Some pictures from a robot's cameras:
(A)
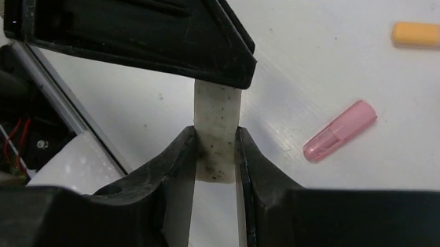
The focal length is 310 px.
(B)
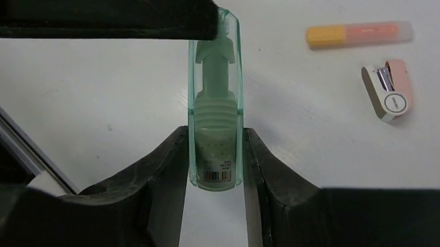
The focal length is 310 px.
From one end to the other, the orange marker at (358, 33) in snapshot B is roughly 12.1 cm.
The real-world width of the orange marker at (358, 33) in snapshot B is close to 2.6 cm.
